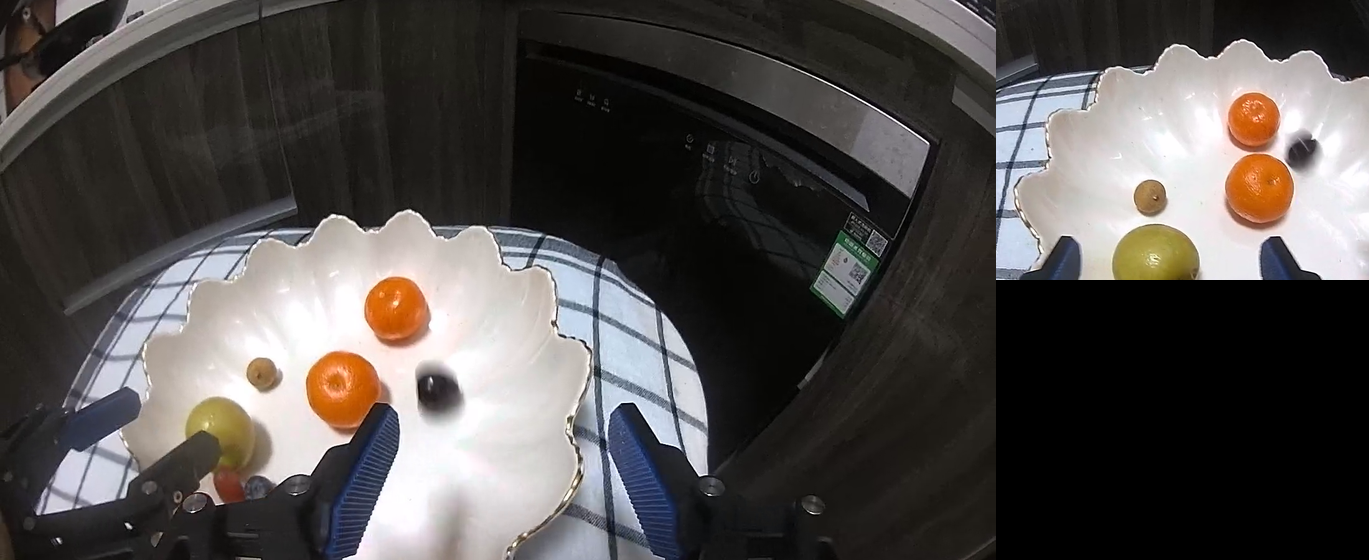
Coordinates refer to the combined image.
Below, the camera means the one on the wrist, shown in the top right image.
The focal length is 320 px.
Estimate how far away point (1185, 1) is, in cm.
65.0
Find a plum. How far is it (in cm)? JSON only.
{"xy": [1301, 147], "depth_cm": 25.4}
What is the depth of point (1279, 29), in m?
0.55
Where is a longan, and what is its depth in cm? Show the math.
Location: (1150, 196)
Endpoints: (1142, 181), (1158, 214)
Apparent span = sqrt((1158 - 1142)**2 + (214 - 181)**2) = 37 px
Physical span ~ 2.5 cm
Distance = focal length * physical span / apparent span = 320 * 2.5 / 37 = 21.6 cm
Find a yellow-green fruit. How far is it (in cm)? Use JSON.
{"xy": [1155, 267], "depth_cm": 15.1}
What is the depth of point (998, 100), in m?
0.34
